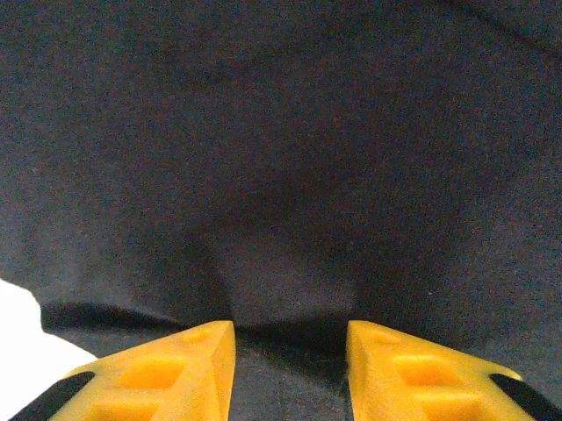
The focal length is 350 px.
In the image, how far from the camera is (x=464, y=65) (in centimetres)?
7.0

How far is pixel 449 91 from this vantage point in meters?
0.072

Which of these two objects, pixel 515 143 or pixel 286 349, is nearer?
pixel 515 143

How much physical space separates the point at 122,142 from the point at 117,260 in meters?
0.036

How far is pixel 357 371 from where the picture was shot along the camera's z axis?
0.081 metres

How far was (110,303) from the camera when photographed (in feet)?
0.351

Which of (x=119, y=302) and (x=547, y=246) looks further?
(x=119, y=302)

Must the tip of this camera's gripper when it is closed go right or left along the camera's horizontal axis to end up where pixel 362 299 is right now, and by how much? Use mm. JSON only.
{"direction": "right", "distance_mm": 20}

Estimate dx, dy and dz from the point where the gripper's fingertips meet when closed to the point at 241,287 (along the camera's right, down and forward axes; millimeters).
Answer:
(-14, -13, 5)

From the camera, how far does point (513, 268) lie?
85mm

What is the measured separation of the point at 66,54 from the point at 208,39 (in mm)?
35

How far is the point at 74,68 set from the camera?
0.263ft

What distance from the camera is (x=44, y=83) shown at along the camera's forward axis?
3.25 inches

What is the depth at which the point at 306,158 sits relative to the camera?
81mm

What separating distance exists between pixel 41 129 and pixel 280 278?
2.89 inches

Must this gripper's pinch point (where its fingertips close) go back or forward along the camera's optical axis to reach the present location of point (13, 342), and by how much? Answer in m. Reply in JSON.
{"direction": "forward", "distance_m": 0.033}

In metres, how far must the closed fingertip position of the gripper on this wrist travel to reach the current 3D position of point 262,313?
0.012

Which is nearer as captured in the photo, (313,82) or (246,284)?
(313,82)

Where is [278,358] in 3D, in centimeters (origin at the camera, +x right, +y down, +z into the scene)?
(-0.2, 4.4, 10.3)

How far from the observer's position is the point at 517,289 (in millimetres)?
87

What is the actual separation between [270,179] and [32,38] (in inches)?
2.50

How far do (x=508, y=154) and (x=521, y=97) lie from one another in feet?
0.039

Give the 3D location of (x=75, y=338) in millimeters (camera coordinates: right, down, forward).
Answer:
(-71, 43, 116)

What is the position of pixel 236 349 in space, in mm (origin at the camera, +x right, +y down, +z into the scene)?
(-15, 42, 104)

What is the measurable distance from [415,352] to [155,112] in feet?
0.260
